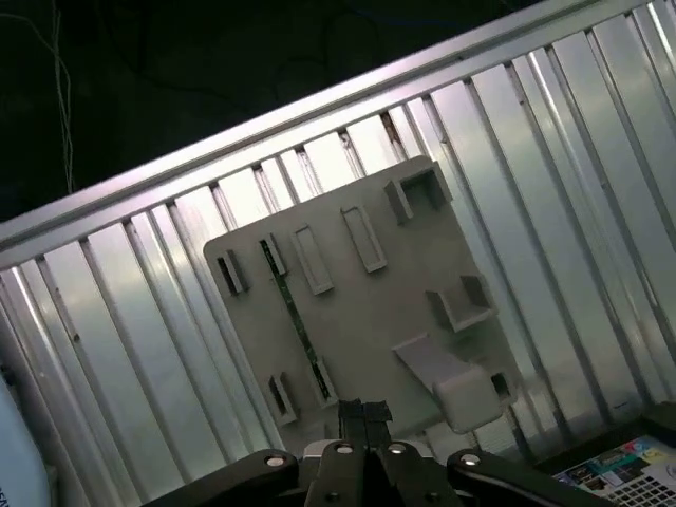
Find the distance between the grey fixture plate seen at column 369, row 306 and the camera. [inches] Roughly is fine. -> 14 inches.
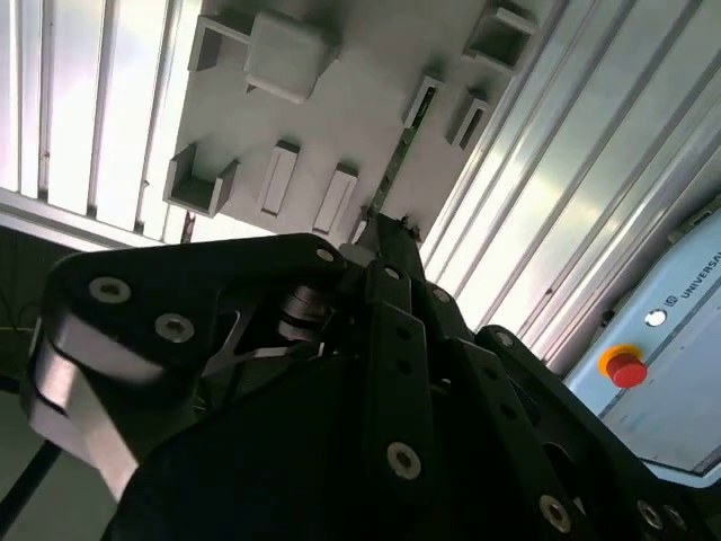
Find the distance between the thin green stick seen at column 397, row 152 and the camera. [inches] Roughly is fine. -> 13 inches.
